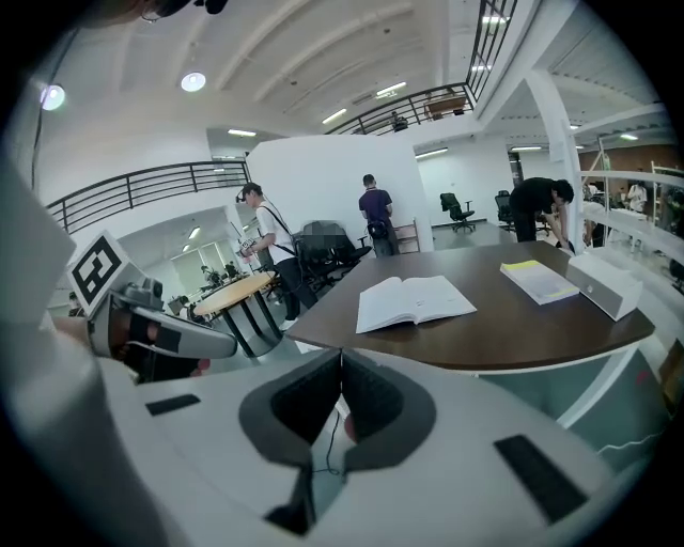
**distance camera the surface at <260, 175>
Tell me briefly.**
Looking through the camera, the surface at <260, 175> is about 367.6 centimeters away.

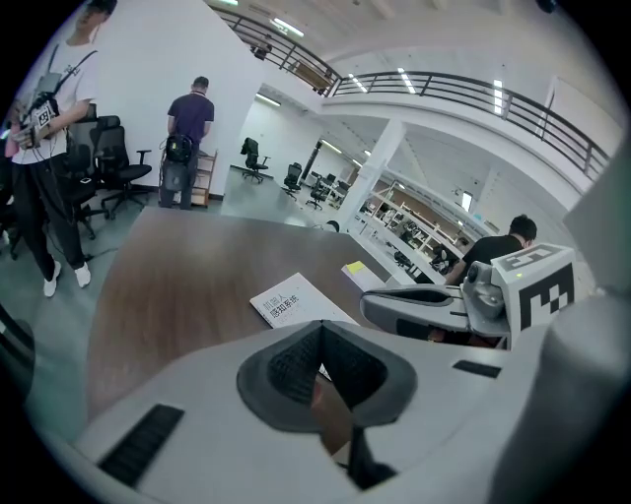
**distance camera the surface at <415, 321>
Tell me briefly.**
Looking through the camera, the surface at <415, 321> is about 10.5 centimeters away.

